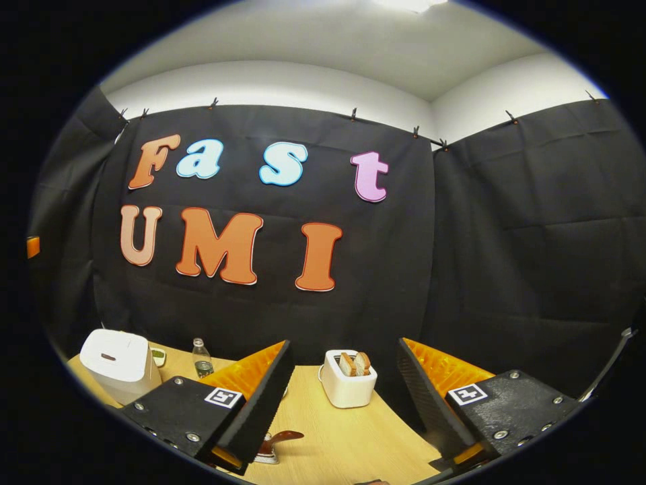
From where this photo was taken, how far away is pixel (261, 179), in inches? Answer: About 33.0 in.
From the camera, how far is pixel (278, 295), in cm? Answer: Close to 83.1 cm.
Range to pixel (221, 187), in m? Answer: Close to 0.812 m.
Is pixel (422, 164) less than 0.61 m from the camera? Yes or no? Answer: no
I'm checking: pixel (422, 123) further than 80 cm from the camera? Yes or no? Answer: yes
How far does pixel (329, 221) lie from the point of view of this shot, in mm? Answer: Close to 890 mm.
